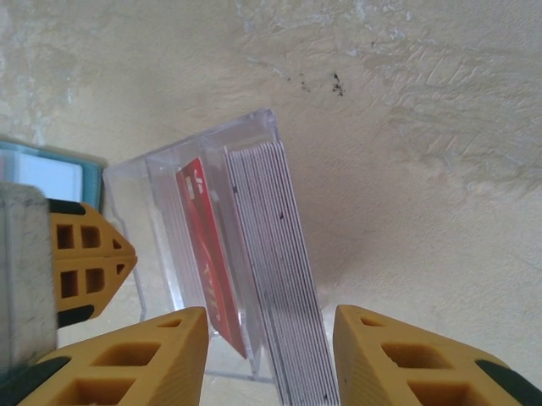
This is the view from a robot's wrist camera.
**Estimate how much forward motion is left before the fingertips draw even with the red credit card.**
51 mm.

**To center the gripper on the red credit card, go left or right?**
Left.

